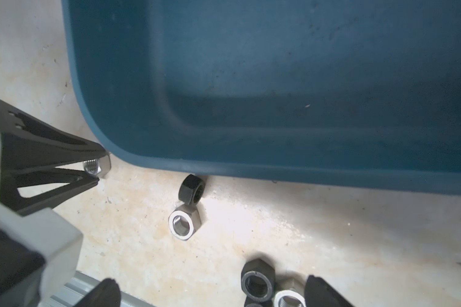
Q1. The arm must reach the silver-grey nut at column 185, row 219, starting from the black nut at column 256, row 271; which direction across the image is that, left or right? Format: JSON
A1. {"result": "left"}

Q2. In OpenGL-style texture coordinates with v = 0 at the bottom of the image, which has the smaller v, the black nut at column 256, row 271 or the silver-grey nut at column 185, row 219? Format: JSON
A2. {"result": "the black nut"}

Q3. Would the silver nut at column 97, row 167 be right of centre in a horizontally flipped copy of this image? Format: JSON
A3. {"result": "yes"}

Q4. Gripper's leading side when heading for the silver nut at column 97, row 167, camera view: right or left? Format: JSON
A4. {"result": "left"}

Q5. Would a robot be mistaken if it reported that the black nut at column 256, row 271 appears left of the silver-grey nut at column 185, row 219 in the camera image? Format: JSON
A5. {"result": "yes"}

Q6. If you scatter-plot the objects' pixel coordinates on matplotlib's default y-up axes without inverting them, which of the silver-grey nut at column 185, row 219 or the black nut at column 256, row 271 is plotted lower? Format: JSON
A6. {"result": "the silver-grey nut"}

